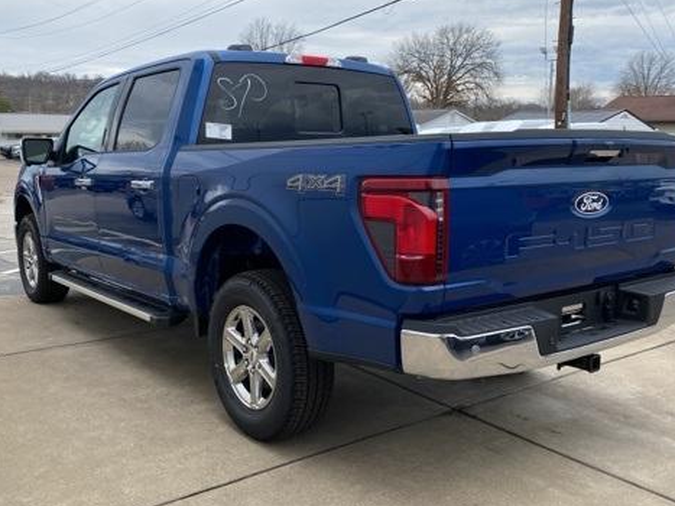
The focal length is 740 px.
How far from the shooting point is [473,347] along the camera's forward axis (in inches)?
113

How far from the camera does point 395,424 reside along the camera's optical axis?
4018 mm

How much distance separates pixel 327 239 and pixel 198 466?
1.28 meters

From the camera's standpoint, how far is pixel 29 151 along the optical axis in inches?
242

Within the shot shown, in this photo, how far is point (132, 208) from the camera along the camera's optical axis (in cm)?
464

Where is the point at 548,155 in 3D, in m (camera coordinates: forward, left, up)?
(3.17, -0.90, 0.42)

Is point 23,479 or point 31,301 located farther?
point 31,301

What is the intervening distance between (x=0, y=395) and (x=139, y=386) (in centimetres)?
81

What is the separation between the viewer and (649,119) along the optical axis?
2438 inches

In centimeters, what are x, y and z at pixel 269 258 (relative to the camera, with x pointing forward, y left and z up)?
(388, 36, -3)

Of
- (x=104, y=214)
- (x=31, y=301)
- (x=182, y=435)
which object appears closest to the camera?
(x=182, y=435)

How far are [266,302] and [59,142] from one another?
11.2 ft

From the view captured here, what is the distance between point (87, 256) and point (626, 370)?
3.89 m

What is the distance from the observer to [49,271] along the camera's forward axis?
6.47 metres

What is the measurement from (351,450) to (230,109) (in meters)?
2.12

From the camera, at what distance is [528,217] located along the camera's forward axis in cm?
311

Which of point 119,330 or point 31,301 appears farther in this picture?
point 31,301

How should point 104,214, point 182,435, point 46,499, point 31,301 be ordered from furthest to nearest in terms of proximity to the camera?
point 31,301, point 104,214, point 182,435, point 46,499

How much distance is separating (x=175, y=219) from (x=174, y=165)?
0.31m

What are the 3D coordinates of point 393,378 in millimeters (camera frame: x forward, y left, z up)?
(4810, -367, -816)

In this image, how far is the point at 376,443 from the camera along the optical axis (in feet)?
12.4

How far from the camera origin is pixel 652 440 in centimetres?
385

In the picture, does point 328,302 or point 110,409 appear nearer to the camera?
point 328,302
